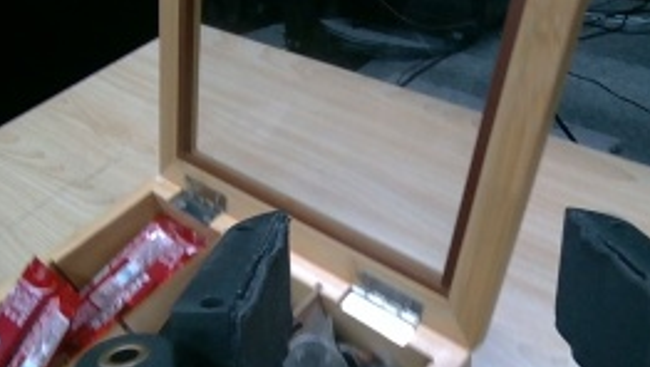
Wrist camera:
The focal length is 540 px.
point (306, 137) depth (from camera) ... 28.4 centimeters
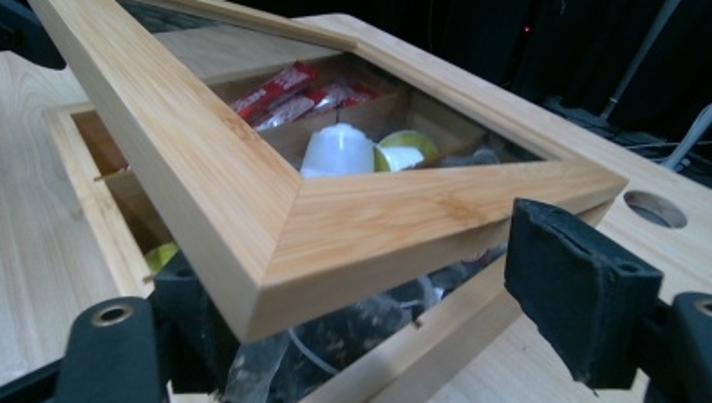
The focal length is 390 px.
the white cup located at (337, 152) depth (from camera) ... 22.6 centimeters
